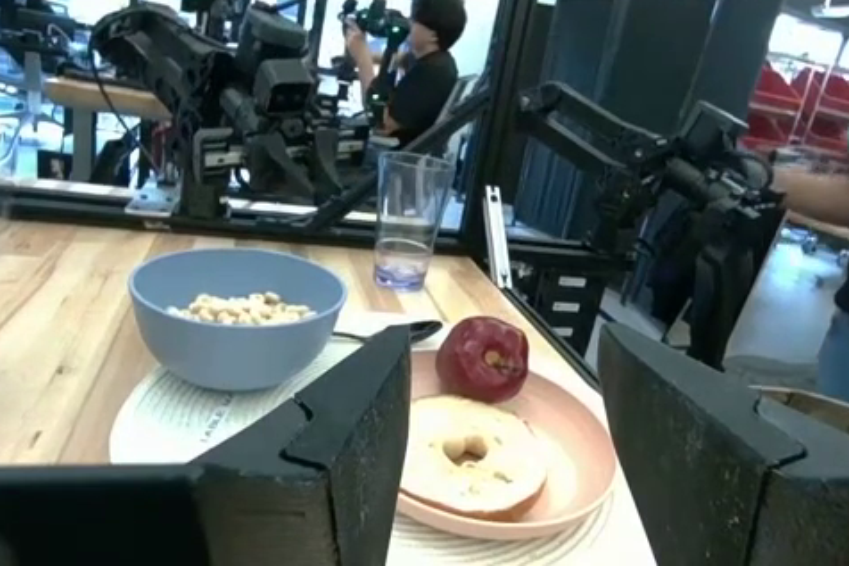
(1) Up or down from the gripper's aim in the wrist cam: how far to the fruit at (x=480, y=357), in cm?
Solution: down 15.7 cm
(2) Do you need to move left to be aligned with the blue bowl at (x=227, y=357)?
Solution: yes
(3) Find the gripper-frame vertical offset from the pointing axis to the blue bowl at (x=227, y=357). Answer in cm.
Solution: down 13.7 cm
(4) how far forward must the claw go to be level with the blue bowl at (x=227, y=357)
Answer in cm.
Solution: ~23.0 cm
